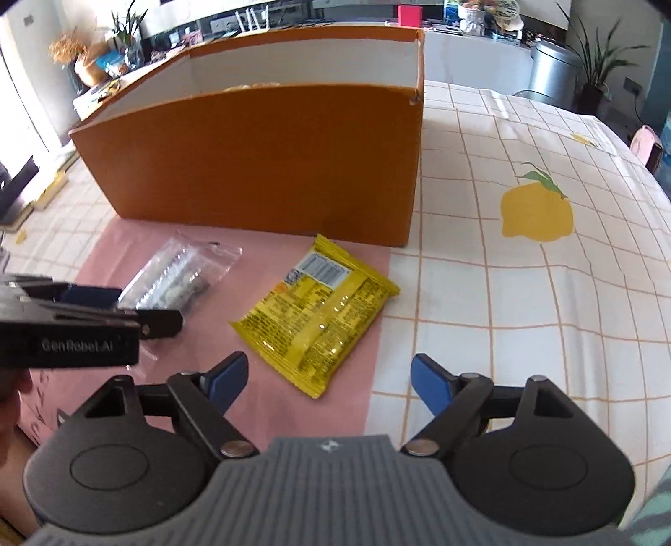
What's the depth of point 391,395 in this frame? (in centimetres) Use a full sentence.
Measured from the camera, point 391,395 is 16.2 cm away.
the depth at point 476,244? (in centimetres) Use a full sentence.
From the lens, point 476,244 is about 21.3 cm away.
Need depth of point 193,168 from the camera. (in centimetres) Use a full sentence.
Point 193,168 appears at a camera distance of 19.3 cm.
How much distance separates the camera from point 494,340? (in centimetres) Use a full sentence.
Seen from the camera, point 494,340 lies at a depth of 17.1 cm.
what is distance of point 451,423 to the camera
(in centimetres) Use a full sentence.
The camera is separated from point 451,423 by 6.5 cm.
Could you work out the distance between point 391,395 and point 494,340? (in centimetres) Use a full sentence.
The straight-line distance between point 391,395 and point 494,340 is 7.2 cm.
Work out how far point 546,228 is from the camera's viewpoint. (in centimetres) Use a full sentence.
Point 546,228 sits 21.6 cm from the camera.
